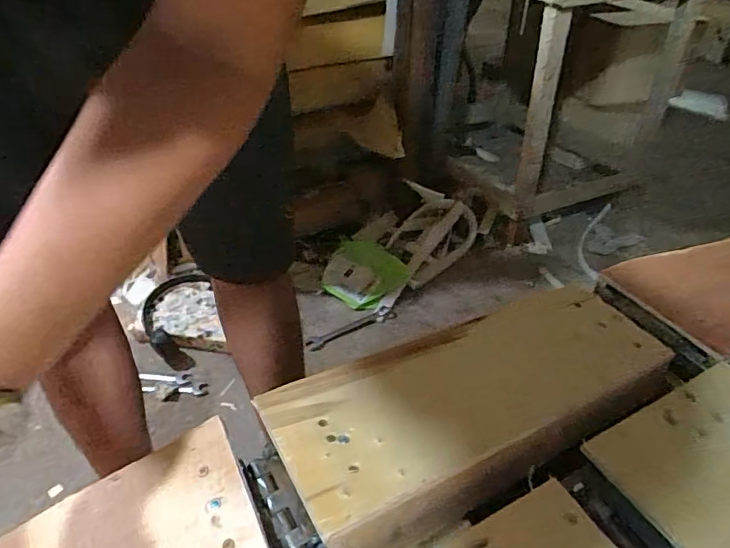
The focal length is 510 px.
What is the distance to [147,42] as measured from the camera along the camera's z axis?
0.28 meters

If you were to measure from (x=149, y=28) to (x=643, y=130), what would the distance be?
1763 mm

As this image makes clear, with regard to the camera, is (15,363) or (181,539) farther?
(181,539)

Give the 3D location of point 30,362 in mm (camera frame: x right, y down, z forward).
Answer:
(-168, 44, 255)

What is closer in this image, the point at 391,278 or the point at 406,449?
the point at 406,449

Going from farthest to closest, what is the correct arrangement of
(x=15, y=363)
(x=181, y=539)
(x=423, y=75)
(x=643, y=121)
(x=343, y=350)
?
(x=643, y=121), (x=423, y=75), (x=343, y=350), (x=181, y=539), (x=15, y=363)

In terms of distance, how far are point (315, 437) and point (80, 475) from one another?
2.302 feet

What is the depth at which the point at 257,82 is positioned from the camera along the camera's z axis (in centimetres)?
28.2

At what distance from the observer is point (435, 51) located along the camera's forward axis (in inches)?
50.07

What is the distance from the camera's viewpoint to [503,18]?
188.3cm

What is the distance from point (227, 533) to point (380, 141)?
99.5 centimetres

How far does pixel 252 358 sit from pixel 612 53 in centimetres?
168.3

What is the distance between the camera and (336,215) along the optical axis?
4.411 ft

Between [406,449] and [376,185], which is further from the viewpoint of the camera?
[376,185]

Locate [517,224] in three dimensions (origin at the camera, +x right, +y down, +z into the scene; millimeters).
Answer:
(424, -137, 1410)

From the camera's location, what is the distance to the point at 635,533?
0.43 m

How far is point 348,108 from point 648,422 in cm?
102.7

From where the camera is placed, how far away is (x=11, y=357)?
0.815 ft

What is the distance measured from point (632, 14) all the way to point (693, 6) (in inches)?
8.09

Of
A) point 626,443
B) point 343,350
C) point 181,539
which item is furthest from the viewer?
point 343,350

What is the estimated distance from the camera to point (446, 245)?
1.38 metres

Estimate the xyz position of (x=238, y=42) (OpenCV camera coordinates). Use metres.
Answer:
(-0.069, -0.126, 0.277)

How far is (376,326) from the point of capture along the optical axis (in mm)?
1194
